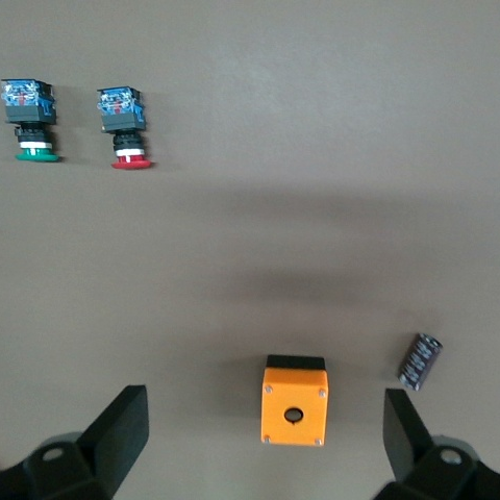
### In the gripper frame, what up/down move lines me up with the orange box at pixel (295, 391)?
Down: 125 millimetres.

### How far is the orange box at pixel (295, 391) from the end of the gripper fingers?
Around 293 millimetres.

